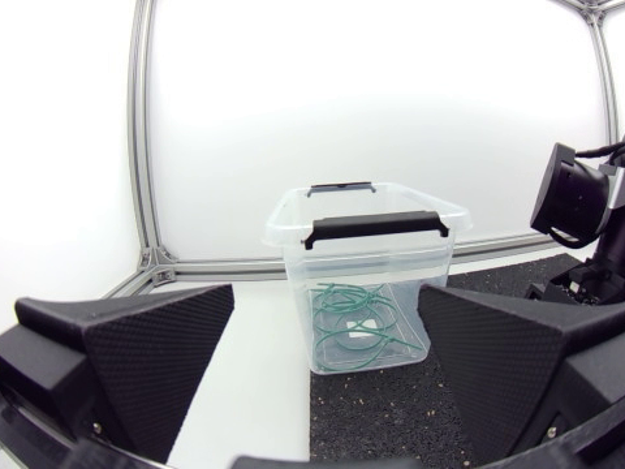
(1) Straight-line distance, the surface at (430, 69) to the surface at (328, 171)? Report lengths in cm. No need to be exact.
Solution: 33 cm
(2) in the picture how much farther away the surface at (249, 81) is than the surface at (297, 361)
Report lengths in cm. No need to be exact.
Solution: 20 cm
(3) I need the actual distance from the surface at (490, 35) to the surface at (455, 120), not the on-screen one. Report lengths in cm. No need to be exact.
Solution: 27 cm
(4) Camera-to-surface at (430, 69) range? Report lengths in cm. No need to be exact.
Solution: 54 cm
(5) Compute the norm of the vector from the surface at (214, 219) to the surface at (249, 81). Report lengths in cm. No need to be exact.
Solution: 31 cm
